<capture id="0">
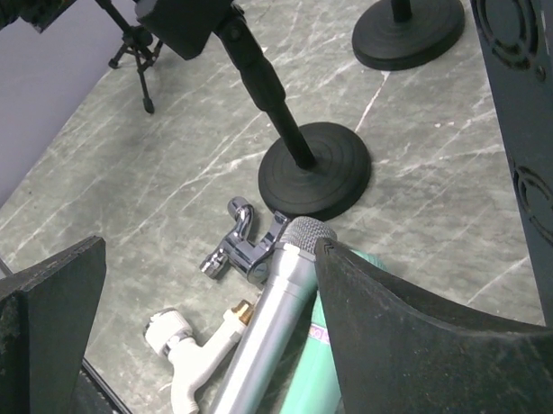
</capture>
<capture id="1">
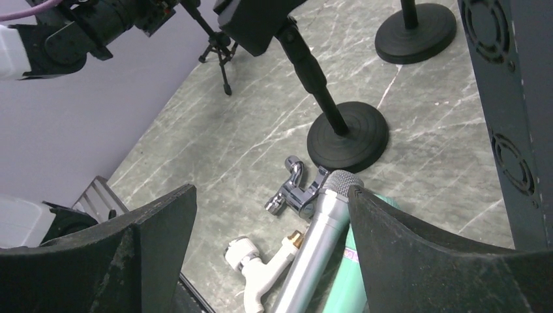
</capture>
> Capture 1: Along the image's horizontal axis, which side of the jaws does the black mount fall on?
Right.
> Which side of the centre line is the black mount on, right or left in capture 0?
Right.
